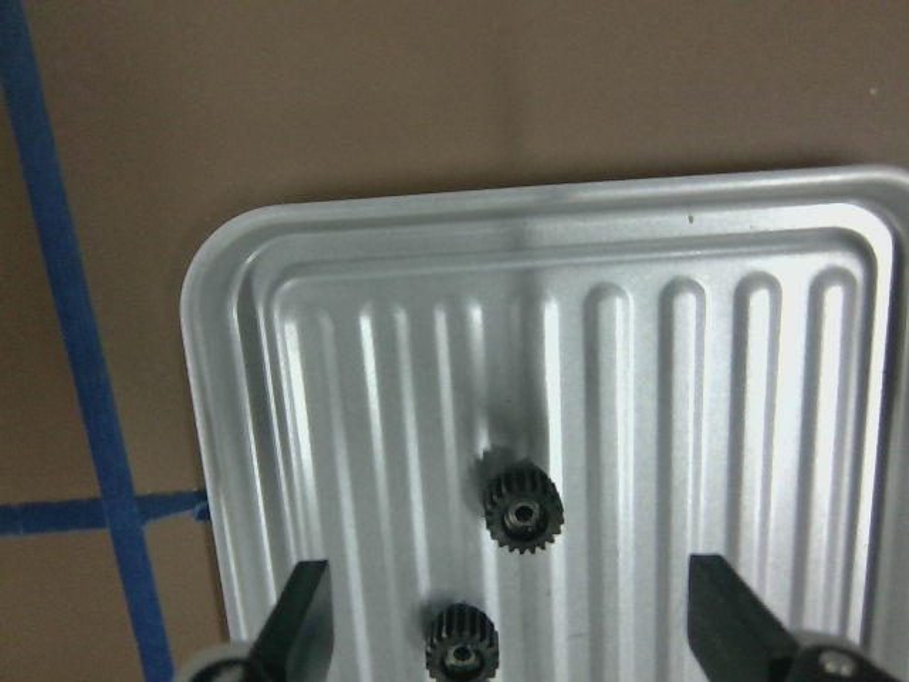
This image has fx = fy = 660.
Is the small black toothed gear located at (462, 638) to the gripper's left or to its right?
left

